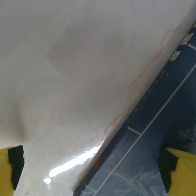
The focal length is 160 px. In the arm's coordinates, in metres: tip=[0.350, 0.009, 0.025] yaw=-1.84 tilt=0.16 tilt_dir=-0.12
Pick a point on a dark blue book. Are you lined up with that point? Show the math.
Dark blue book: pixel (175, 122)
Going straight down, the gripper lands at: (91, 147)
Gap right in the image ≈ 0.046 m
Gap up in the image ≈ 0.022 m
Image right, in the arm's axes = (cos(yaw), sin(yaw)) = (cos(-1.84), sin(-1.84)) = (-0.266, -0.964)
Image up, in the arm's axes = (-sin(yaw), cos(yaw)) = (0.964, -0.266)
Move = gap right × image right + gap up × image up = 0.046 × (-0.266, -0.964) + 0.022 × (0.964, -0.266) = (0.009, -0.050) m
Goal = tip + move = (0.350, 0.009) + (0.009, -0.050) = (0.359, -0.041) m
Distance to move = √(0.009² + (-0.050)²) = 0.051 m
Lined up (within 0.02 m)? 0.051 ≥ 0.02, so no
